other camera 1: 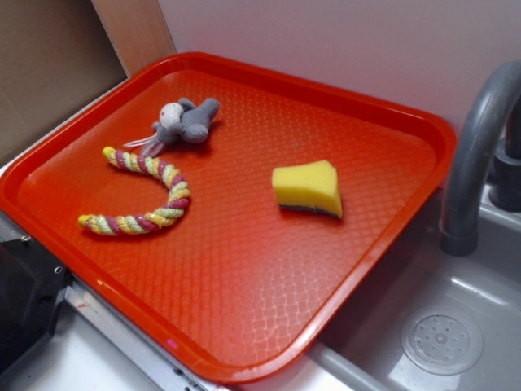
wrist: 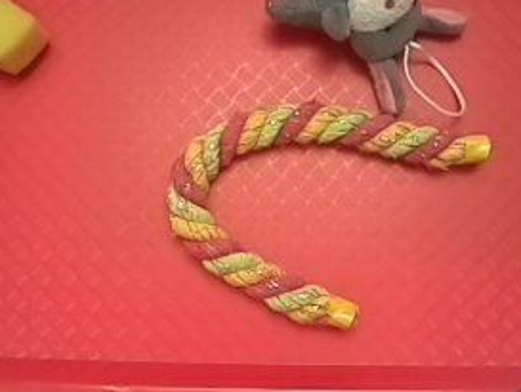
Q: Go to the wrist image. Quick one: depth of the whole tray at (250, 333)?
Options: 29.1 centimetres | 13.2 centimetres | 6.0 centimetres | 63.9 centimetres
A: 29.1 centimetres
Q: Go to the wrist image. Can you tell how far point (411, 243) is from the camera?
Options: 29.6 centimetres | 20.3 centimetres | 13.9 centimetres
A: 29.6 centimetres
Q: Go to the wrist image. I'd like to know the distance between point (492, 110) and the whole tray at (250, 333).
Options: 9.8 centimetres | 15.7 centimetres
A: 15.7 centimetres
